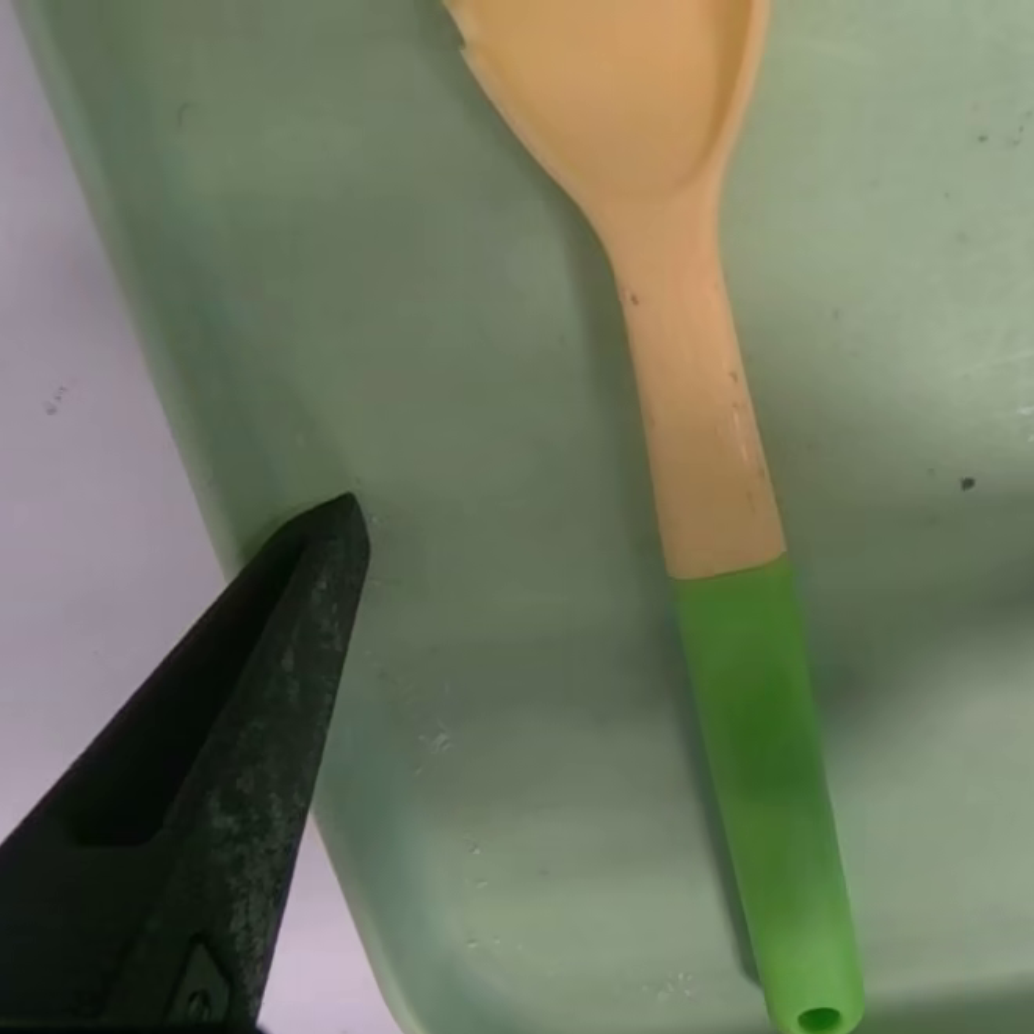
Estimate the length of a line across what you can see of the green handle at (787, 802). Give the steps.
Real span: about 1.4 cm
Opposite edges: (721, 816), (827, 795)
Span in pixels = sqrt((827 - 721)^2 + (816 - 795)^2) = 108 px
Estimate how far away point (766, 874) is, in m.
0.133
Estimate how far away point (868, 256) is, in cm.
11.6
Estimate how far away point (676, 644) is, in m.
0.133
